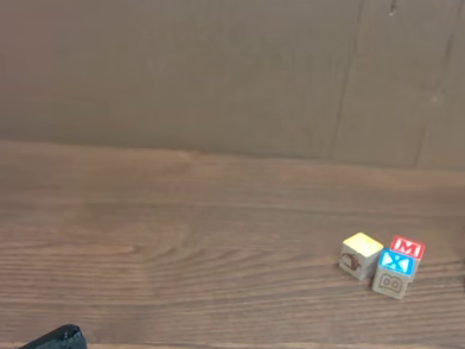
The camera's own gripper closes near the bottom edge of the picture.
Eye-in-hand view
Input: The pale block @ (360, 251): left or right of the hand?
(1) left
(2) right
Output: (2)
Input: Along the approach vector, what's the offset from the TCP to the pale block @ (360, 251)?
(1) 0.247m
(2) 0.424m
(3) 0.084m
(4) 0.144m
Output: (1)
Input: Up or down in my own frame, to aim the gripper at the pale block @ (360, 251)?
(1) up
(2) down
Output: (2)
